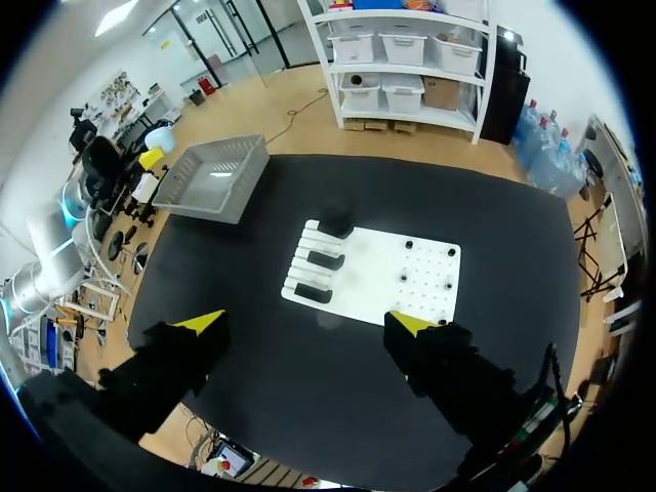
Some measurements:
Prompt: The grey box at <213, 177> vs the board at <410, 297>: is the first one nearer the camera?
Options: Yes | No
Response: No

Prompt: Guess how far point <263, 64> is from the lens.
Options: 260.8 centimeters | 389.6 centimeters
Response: 260.8 centimeters

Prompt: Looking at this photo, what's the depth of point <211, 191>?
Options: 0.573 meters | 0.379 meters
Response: 0.573 meters

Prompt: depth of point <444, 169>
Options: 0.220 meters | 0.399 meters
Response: 0.399 meters

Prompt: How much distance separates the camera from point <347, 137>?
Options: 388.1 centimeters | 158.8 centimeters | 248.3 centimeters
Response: 158.8 centimeters

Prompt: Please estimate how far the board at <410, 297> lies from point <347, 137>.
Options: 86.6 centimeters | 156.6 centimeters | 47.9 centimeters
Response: 156.6 centimeters

